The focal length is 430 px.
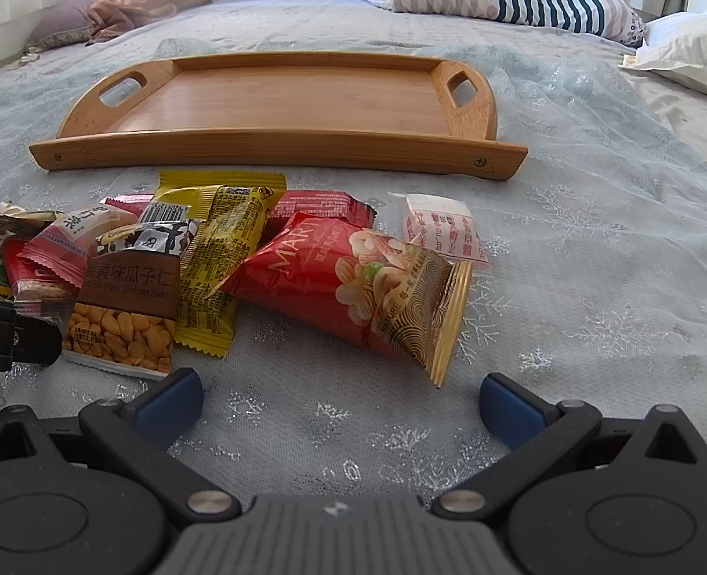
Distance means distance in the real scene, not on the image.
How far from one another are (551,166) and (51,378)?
32.5 centimetres

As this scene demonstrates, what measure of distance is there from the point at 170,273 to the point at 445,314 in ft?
0.34

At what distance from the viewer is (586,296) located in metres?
0.18

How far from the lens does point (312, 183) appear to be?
259mm

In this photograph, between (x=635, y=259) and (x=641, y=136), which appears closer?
(x=635, y=259)

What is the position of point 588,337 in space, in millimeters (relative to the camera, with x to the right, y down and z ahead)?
(100, 22, 164)

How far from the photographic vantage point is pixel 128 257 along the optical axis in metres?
0.16

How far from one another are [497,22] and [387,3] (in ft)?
1.03

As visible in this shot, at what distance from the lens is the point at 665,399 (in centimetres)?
13.8

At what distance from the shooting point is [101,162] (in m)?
0.28

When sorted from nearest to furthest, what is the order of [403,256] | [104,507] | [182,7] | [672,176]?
[104,507], [403,256], [672,176], [182,7]

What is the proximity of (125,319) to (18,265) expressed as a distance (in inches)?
2.90

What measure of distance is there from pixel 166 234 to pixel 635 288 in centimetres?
22.0

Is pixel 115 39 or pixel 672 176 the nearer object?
pixel 672 176

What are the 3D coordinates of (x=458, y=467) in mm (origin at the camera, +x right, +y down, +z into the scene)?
(33, 57, 126)

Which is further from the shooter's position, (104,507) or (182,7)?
(182,7)

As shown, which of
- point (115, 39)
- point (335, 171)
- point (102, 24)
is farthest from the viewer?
point (102, 24)

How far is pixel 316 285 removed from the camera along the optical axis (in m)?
0.14

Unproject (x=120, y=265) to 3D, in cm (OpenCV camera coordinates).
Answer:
(-9.3, -0.8, 15.6)

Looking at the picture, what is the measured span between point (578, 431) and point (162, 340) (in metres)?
0.14

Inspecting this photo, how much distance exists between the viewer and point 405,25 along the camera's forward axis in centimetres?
80.6

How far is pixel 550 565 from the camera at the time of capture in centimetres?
4.1

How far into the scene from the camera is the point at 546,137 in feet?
1.05
